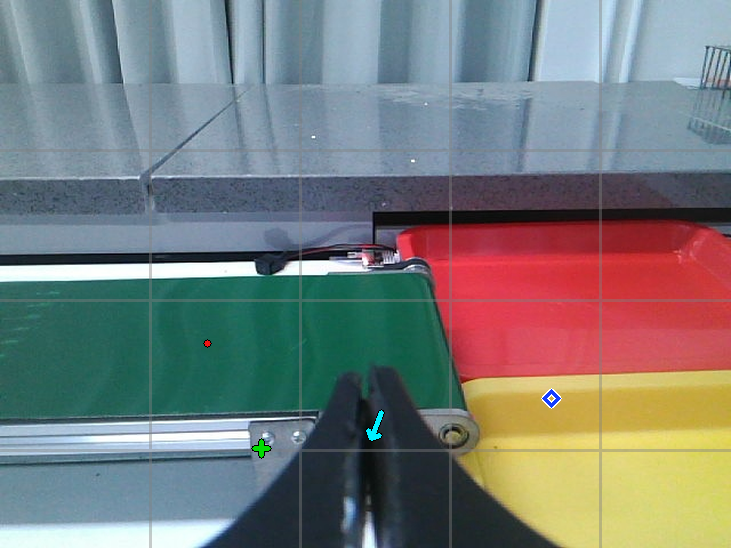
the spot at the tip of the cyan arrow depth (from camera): 0.090 meters
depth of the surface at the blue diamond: 0.355 meters
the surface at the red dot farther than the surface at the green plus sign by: 0.053 meters
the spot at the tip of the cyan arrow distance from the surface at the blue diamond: 0.296 meters
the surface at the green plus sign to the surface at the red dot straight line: 0.081 meters
